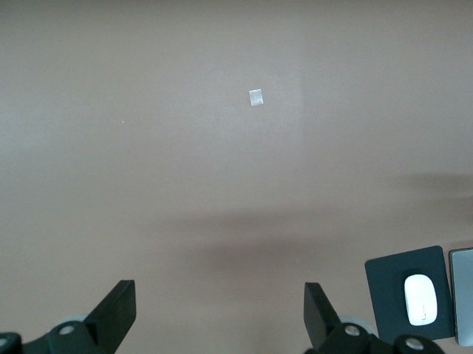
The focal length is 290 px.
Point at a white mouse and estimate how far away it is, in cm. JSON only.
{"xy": [420, 300], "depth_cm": 58.2}
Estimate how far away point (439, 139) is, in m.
0.567
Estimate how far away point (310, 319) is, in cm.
13.7
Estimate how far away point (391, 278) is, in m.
0.600
